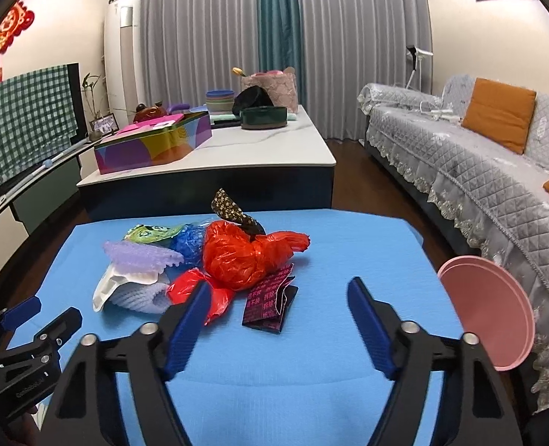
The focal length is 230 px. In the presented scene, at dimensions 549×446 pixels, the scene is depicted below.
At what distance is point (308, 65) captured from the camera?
1.703 metres

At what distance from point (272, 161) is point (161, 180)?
21.1 centimetres

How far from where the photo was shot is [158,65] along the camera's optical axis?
168.8cm

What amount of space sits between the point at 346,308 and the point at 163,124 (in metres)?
0.486

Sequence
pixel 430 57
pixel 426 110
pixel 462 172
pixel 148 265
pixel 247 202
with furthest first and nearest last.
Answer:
1. pixel 430 57
2. pixel 426 110
3. pixel 462 172
4. pixel 247 202
5. pixel 148 265

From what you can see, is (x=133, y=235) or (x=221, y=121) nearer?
(x=133, y=235)

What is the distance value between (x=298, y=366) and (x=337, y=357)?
0.040 m

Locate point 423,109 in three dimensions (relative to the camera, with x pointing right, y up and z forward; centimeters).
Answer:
(107.8, 83.0, 125.9)

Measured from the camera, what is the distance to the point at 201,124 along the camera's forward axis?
0.511 meters

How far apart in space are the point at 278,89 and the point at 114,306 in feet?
2.811

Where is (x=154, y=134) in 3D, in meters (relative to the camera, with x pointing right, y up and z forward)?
(-0.234, 0.172, 0.378)

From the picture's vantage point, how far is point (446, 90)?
1.235 m

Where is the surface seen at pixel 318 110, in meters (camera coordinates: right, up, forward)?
(0.413, 1.061, 1.959)

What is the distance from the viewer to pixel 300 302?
0.849 feet

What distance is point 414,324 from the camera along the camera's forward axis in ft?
0.218

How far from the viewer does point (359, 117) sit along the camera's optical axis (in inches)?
76.64

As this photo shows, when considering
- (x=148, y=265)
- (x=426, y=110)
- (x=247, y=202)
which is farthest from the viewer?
(x=426, y=110)

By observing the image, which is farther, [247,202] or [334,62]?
[334,62]

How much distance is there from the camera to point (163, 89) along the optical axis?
6.007ft

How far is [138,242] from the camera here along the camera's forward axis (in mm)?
314

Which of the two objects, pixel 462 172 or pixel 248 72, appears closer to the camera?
pixel 462 172

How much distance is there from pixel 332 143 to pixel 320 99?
445 mm

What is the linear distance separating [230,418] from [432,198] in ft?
3.035
